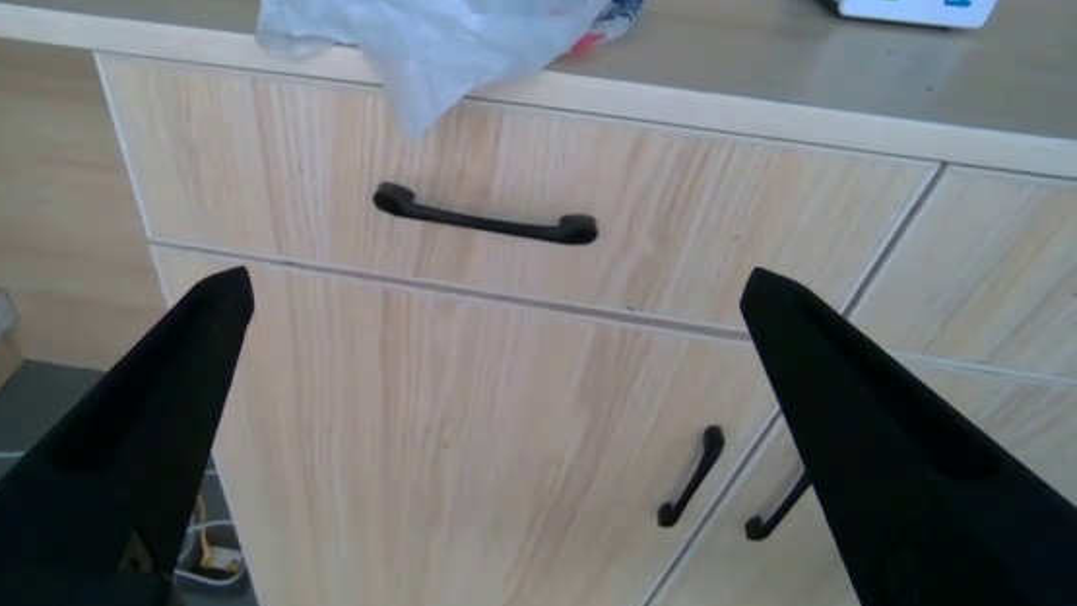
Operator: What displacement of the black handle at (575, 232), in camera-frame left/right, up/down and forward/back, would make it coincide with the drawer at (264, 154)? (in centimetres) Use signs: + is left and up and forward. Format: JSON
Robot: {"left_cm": 17.5, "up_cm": 4.6, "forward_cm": 0.9}
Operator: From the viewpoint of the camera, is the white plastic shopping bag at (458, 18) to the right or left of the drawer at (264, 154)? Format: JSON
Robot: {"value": "right"}
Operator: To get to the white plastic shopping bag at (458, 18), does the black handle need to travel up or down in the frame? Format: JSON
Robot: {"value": "up"}
